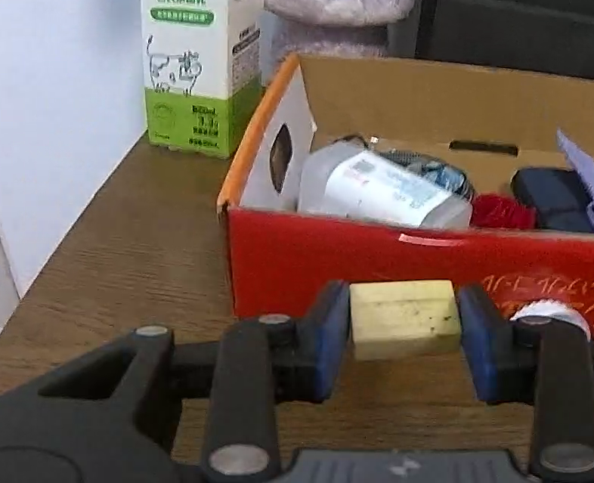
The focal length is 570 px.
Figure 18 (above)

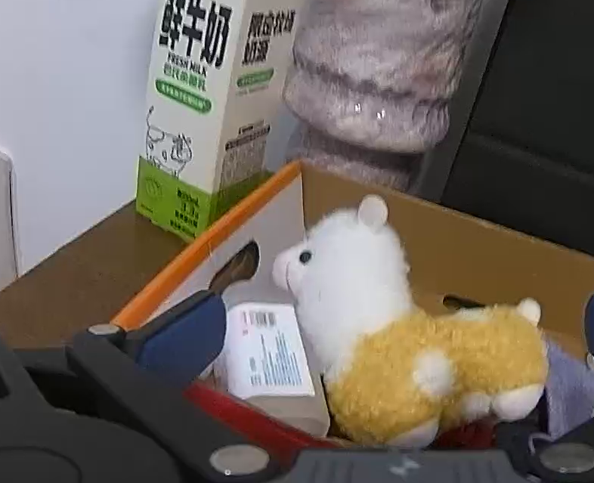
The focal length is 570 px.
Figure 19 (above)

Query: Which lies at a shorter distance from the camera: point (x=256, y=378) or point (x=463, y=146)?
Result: Point (x=256, y=378)
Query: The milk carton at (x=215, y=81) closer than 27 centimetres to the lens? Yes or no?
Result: No
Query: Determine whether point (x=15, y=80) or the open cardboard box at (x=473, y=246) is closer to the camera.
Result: The open cardboard box at (x=473, y=246)
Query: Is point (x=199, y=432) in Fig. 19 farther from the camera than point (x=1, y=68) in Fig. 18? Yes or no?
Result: No
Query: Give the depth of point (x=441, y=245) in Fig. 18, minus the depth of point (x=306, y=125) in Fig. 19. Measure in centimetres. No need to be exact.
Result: -17 centimetres
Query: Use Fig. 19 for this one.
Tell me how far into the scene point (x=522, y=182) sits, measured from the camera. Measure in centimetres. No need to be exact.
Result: 37 centimetres
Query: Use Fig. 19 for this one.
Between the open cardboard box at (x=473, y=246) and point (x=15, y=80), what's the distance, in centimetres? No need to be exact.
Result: 63 centimetres
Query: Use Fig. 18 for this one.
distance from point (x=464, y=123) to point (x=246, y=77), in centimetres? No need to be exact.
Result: 18 centimetres
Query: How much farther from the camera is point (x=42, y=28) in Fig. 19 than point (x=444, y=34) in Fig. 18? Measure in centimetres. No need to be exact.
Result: 22 centimetres
